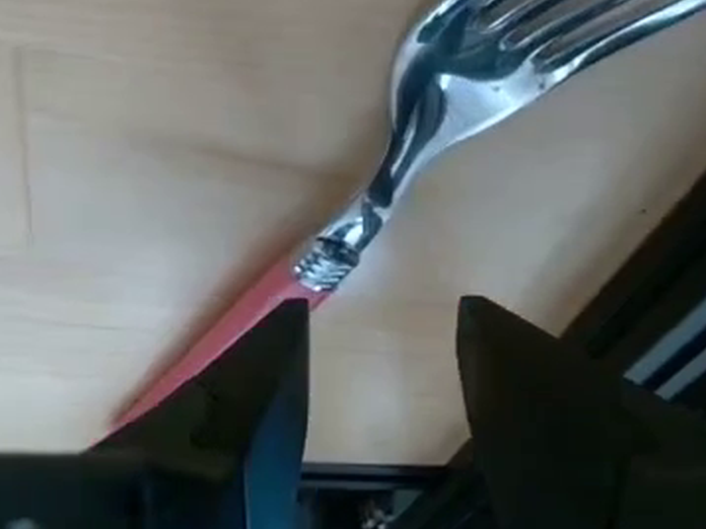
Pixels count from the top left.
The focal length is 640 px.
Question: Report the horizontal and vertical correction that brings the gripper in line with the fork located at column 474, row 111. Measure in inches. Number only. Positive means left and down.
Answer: -0.5, -1.4

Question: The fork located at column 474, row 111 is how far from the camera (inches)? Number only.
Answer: 3.8

